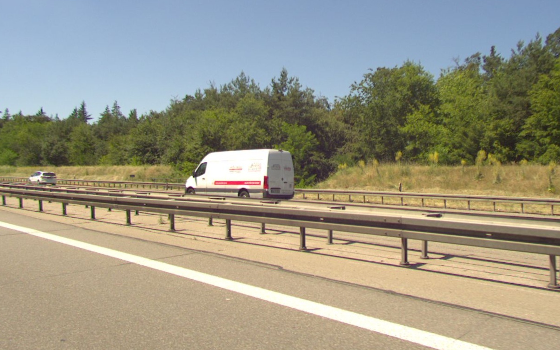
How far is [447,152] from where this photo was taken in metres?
40.1

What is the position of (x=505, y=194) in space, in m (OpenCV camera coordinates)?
(12.68, 1.06, 25.92)

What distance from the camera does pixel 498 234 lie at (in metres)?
5.73

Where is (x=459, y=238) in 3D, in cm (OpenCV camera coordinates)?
(235, 80, 607)

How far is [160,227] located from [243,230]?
87.7 inches

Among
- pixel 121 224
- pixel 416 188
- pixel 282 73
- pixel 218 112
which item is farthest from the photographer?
pixel 218 112

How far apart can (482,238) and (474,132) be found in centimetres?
3780

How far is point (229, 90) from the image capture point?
77.0 metres

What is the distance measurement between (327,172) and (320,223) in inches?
467

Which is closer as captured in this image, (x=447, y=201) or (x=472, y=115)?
(x=447, y=201)

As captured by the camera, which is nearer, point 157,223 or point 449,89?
point 157,223

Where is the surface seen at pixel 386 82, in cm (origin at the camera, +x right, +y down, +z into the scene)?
(1137, -962, 4904)

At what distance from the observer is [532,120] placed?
37.6 meters

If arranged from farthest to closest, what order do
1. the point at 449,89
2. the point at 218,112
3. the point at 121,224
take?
the point at 218,112, the point at 449,89, the point at 121,224

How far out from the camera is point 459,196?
90.2ft

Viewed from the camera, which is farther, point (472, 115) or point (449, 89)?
point (449, 89)

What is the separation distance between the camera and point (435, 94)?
48.7m

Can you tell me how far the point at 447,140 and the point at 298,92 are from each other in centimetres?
2474

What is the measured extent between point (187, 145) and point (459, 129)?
37.8 metres

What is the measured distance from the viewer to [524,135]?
1581 inches

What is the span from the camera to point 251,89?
7587 centimetres

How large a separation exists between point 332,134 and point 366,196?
121ft

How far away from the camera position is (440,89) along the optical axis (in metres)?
48.4
